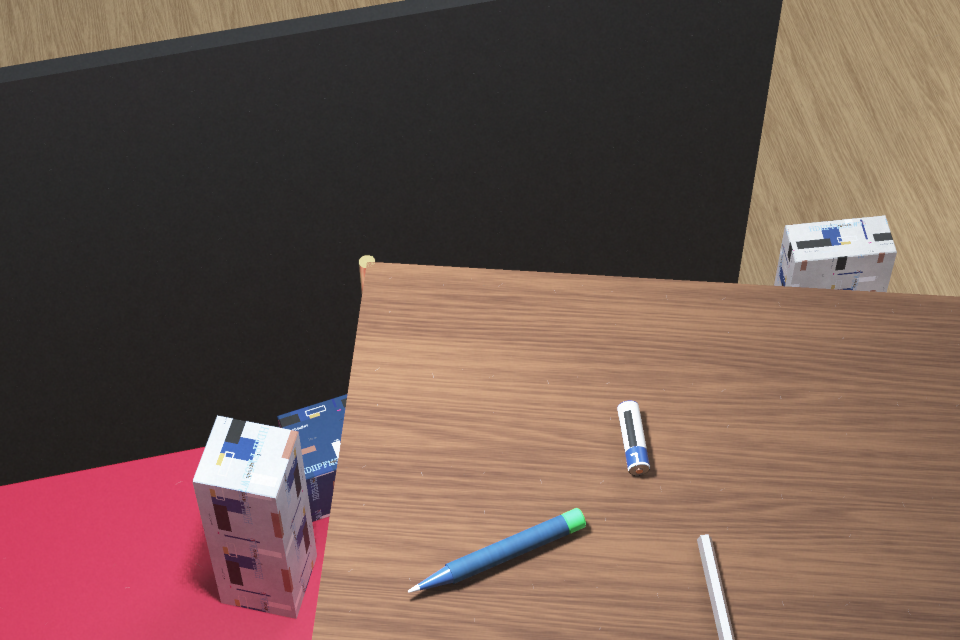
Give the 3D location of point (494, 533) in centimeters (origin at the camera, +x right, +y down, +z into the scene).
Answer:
(0.9, 13.6, 125.5)

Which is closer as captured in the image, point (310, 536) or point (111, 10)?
point (310, 536)

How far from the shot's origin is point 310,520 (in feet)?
5.353

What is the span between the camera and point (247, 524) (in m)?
1.537

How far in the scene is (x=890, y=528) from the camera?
1255 millimetres

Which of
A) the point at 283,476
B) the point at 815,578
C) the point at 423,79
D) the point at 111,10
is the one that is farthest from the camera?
the point at 111,10

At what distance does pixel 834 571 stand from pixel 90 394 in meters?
1.200

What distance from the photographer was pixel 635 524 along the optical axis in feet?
4.128

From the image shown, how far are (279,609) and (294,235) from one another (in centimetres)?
55.9

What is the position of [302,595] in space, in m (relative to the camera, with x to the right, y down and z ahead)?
(-0.149, 0.232, 1.655)

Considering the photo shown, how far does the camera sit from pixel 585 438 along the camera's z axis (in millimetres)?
1297

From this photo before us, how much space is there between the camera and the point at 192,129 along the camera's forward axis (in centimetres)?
192.9

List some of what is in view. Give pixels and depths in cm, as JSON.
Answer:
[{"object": "battery", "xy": [633, 438], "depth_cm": 128.0}, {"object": "box", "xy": [256, 515], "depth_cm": 152.2}]

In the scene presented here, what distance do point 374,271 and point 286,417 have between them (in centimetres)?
33.8

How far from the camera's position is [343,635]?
121.3 centimetres

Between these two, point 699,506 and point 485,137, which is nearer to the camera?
point 699,506

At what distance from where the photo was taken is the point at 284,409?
2343 mm

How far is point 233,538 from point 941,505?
57.7 cm
